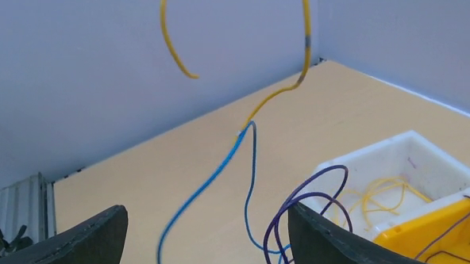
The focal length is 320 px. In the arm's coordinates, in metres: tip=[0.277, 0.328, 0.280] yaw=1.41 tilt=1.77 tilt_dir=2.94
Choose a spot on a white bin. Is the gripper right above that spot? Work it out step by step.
White bin: pixel (406, 148)
Where the gripper would land: below the image
Gap right in the image ≈ 0.231 m
Gap up in the image ≈ 0.241 m
Image right, in the arm's axes = (cos(yaw), sin(yaw)) = (cos(1.41), sin(1.41)) = (0.160, 0.987)
Image up, in the arm's axes = (-sin(yaw), cos(yaw)) = (-0.987, 0.160)
Move = gap right * image right + gap up * image up = 0.231 * (0.160, 0.987) + 0.241 * (-0.987, 0.160) = (-0.201, 0.267) m
Target = tip + move = (0.277, 0.328) + (-0.201, 0.267) = (0.076, 0.595) m
Distance to move = sqrt((-0.201)^2 + 0.267^2) = 0.334 m
Lined up (within 0.02 m)? 0.334 >= 0.02, so no
